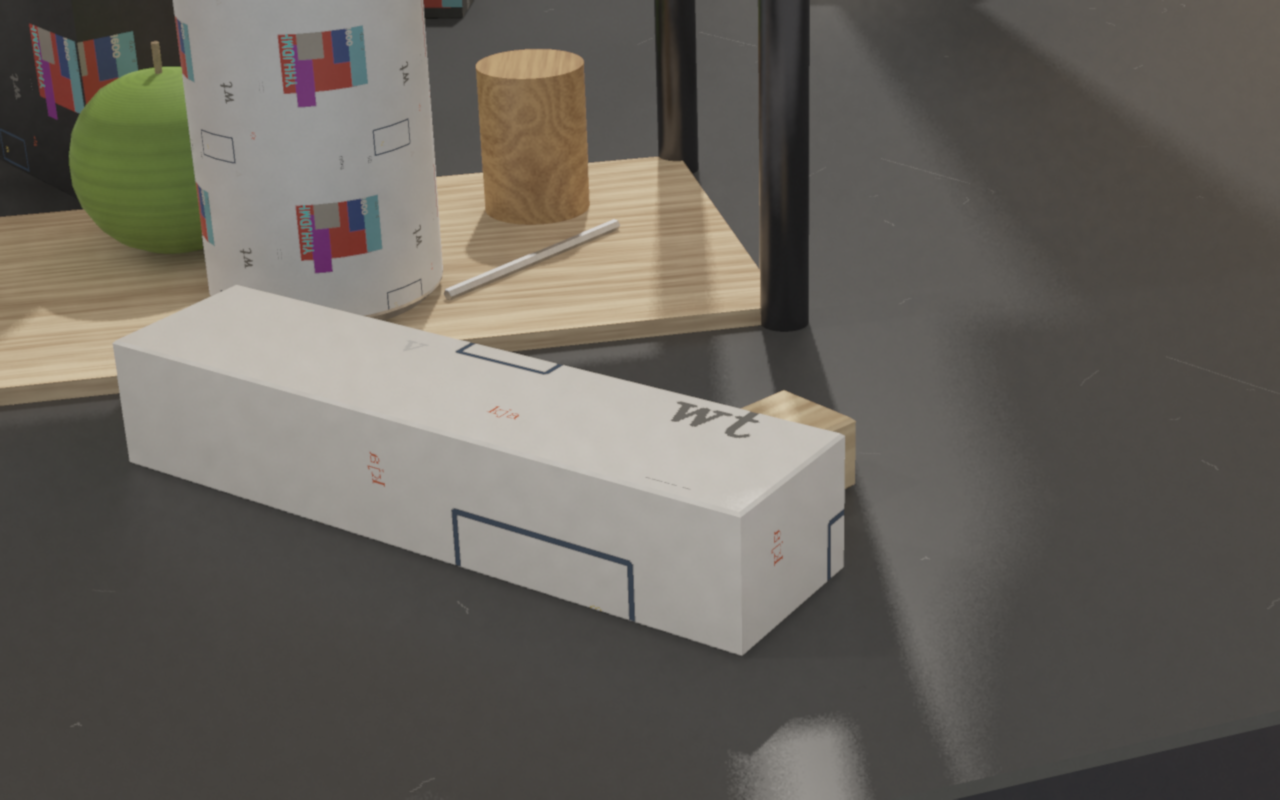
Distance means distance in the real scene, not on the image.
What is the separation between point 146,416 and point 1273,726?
299 millimetres

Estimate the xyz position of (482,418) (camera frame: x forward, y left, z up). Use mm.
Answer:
(508, 38, -4)

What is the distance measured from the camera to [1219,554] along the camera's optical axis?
51.1 centimetres

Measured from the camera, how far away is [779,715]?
1.486 ft

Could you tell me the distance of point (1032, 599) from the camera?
0.494m

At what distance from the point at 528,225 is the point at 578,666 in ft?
0.913

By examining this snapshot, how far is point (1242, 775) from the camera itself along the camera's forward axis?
450 mm

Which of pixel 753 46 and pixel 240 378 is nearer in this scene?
pixel 240 378

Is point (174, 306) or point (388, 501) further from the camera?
point (174, 306)

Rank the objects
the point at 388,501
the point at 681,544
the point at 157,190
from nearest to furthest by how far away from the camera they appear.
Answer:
the point at 681,544
the point at 388,501
the point at 157,190

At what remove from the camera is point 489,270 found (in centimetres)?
68.5

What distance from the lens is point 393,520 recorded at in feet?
1.716

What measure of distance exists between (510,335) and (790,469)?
17.8cm

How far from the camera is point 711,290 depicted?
0.663 m

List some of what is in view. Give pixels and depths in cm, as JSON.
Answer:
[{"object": "cylinder", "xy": [533, 136], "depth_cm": 71.0}]

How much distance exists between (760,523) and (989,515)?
90 mm

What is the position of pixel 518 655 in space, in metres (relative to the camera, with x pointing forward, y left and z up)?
(0.478, 0.028, -0.058)

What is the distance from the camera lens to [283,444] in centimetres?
53.6
